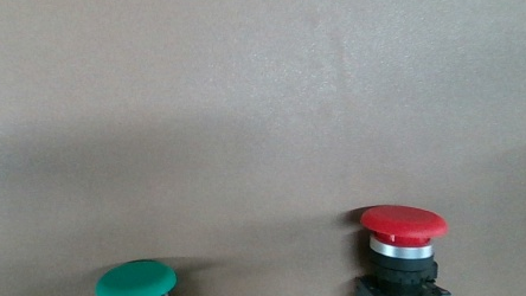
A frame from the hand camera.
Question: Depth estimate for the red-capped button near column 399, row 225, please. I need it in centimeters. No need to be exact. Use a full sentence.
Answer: The camera depth at the red-capped button near column 399, row 225 is 21 centimetres.

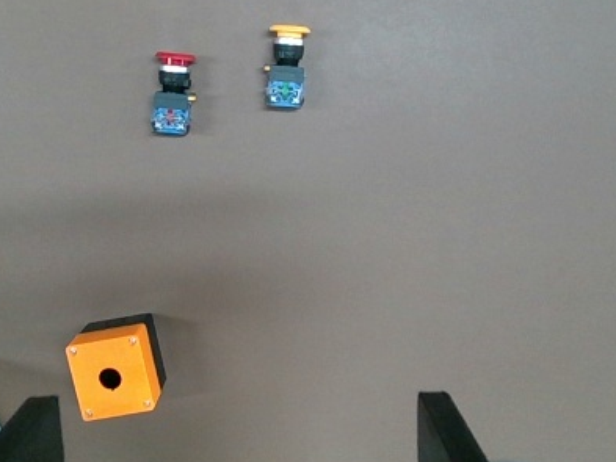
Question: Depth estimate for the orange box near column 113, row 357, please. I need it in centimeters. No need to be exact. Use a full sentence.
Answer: The camera depth at the orange box near column 113, row 357 is 57 centimetres.

